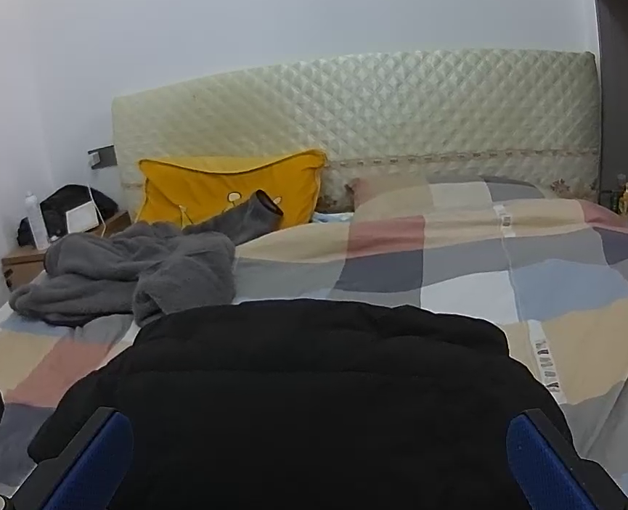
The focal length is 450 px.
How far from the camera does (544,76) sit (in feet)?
4.07

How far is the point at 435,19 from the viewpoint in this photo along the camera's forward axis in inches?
51.63

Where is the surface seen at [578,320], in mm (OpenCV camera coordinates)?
(465, 109, 682)

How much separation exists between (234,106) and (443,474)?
1.35 metres

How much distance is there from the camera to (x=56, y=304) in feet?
2.99

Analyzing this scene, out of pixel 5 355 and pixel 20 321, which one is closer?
pixel 5 355

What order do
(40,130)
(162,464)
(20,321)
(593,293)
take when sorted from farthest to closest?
(40,130) > (20,321) > (593,293) > (162,464)

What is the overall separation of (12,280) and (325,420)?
1600mm

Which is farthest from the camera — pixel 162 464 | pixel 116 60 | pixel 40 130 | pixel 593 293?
pixel 40 130

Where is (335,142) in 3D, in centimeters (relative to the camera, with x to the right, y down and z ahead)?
(6.8, -36.9, 143.1)

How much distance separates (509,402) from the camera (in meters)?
0.38

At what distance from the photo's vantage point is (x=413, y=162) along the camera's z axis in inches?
55.46

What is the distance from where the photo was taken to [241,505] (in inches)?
13.66

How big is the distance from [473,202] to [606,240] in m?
0.38

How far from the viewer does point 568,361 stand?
0.59 meters

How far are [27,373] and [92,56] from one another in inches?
53.03

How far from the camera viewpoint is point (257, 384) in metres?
0.42

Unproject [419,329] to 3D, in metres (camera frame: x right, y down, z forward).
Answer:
(0.127, 0.089, 0.521)

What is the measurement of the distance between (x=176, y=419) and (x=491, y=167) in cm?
128.7

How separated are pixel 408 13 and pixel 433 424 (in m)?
1.37

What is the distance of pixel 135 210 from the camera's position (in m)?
1.61

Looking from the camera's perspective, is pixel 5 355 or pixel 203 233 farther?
pixel 203 233

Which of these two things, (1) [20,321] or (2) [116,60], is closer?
(1) [20,321]
